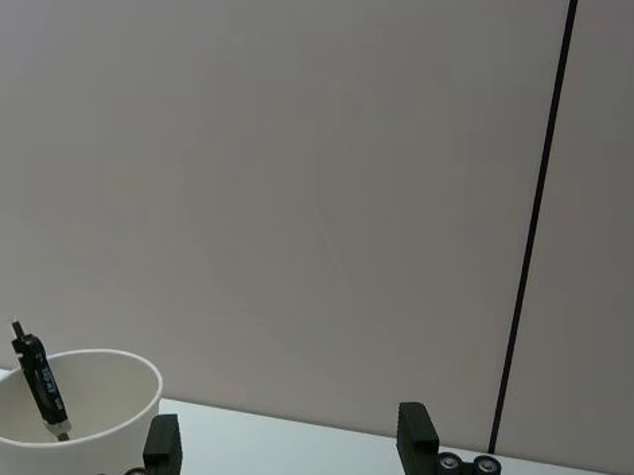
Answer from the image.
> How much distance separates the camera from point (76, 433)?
28.6 centimeters
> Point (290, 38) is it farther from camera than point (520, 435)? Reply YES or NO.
NO
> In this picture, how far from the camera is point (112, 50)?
35.7 centimeters
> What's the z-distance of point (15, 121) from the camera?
39.1 centimeters
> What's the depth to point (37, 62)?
37.2 centimeters
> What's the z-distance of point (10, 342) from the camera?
47.1 centimeters
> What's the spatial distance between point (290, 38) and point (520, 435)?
31.9 centimeters
